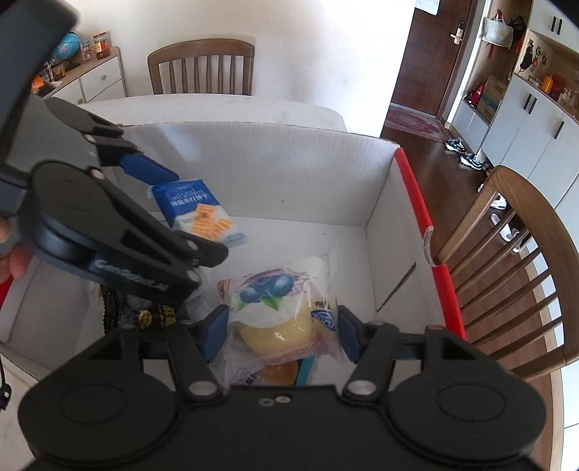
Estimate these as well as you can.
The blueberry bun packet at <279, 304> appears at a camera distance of thirteen centimetres.
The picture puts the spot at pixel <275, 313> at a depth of thirteen centimetres.
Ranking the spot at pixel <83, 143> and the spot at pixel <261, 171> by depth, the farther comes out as the spot at pixel <261, 171>.
